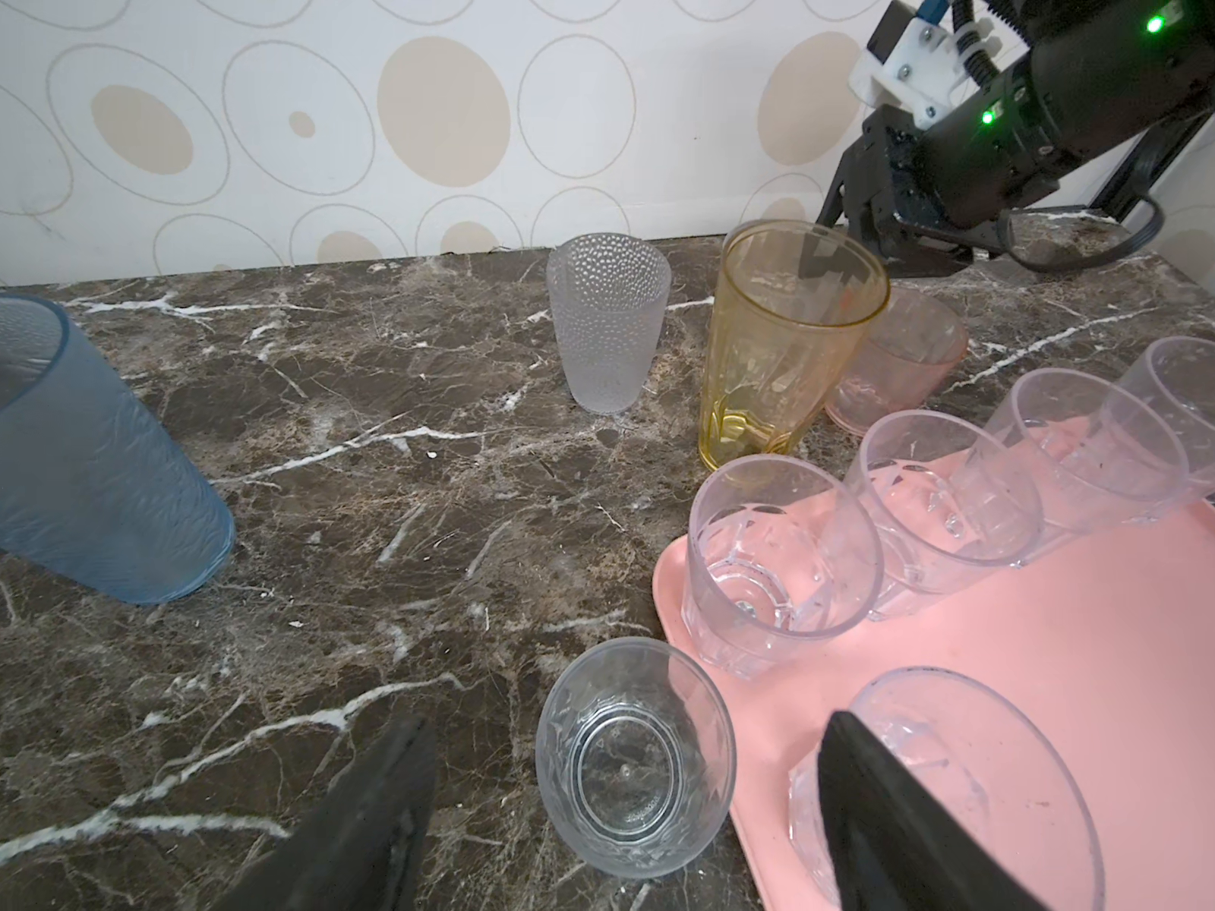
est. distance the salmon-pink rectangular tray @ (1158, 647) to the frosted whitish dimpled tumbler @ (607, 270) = 39 cm
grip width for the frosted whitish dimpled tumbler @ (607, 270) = 7 cm
